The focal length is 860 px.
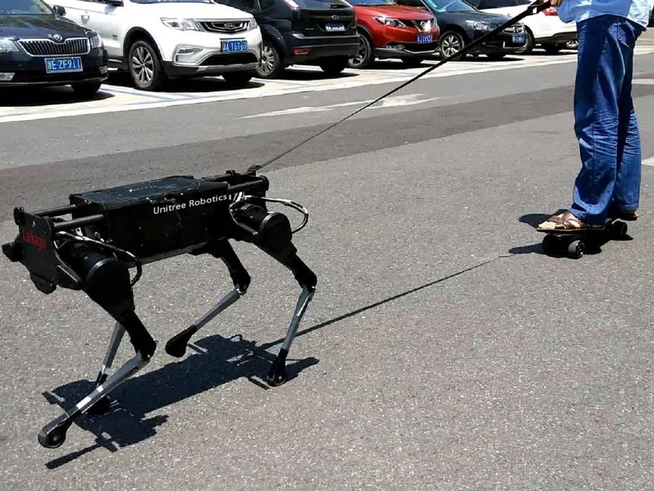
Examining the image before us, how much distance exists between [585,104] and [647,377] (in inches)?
75.9

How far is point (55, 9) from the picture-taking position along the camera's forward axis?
12.8m

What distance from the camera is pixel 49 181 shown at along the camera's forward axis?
22.3 ft

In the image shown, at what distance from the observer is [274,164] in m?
7.50

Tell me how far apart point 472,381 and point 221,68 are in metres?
10.4

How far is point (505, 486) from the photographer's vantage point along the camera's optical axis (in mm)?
2586

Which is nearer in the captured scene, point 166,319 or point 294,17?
point 166,319

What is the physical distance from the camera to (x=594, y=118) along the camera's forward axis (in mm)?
4707

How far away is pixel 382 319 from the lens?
3883 millimetres

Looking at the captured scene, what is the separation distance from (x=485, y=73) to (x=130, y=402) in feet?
46.3

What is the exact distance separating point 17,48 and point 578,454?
9.75 metres

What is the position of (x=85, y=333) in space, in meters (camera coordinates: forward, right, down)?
(3.71, -1.04, 0.38)

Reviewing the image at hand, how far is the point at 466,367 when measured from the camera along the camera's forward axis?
338cm

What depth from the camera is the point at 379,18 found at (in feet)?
55.5

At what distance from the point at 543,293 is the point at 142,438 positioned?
7.18ft

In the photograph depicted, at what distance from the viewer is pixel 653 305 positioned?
4.05 m

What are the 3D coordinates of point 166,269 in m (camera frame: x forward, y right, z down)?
(4.61, -0.86, 0.13)

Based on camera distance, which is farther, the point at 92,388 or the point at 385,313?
the point at 385,313

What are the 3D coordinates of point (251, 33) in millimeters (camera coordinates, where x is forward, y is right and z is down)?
(13289, -1169, -3255)

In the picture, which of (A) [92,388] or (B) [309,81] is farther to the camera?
(B) [309,81]

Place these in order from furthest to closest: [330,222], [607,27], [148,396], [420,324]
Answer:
[330,222]
[607,27]
[420,324]
[148,396]

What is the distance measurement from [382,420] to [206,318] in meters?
0.84

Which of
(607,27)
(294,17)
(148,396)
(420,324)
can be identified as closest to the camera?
(148,396)
